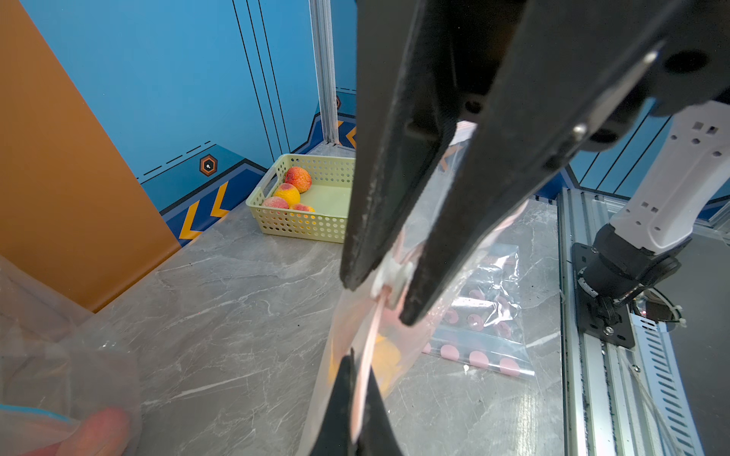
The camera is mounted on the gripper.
Operator: Is point (549, 378) more in the foreground than point (265, 95)?
Robot: yes
Operator: Looking at this photo, what's the depth of point (284, 320) in centimetres?
Robot: 43 centimeters
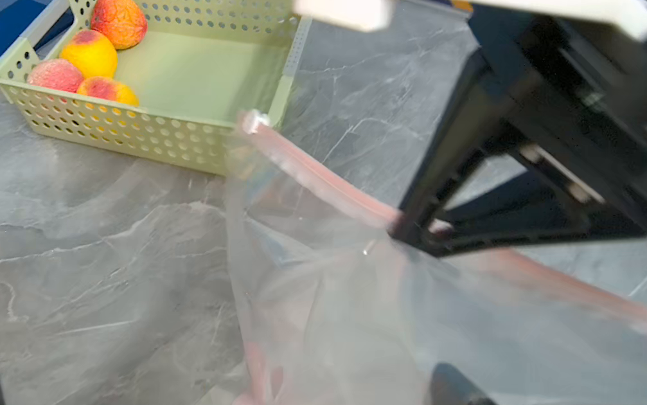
Operator: Is point (149, 215) more in the foreground than point (154, 29)?
Robot: yes
Operator: Looking at this photo, what's the depth of point (641, 127) in centimetres?
Robot: 12 centimeters
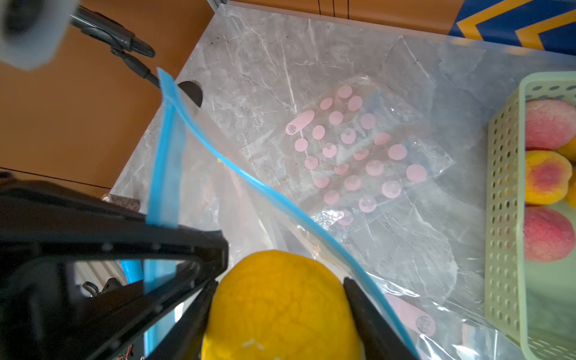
Operator: Is point (319, 197) more in the foreground than point (41, 56)?
Robot: no
Operator: Looking at this photo, what's the depth of point (216, 337) in centimetres?
Robot: 7 centimeters
